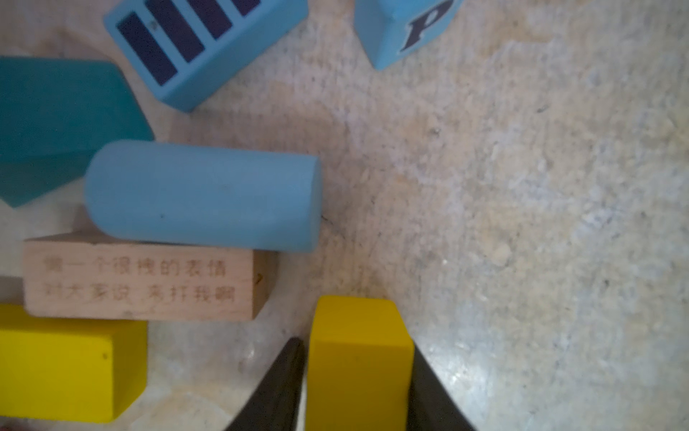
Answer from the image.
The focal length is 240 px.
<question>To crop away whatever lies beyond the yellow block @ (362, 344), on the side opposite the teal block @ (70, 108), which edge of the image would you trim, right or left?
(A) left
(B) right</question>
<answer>(B) right</answer>
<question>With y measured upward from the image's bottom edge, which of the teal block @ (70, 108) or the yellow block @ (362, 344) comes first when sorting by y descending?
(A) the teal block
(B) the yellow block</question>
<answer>(A) the teal block</answer>
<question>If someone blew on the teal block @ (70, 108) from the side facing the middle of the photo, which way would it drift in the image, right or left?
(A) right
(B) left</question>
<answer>(B) left</answer>
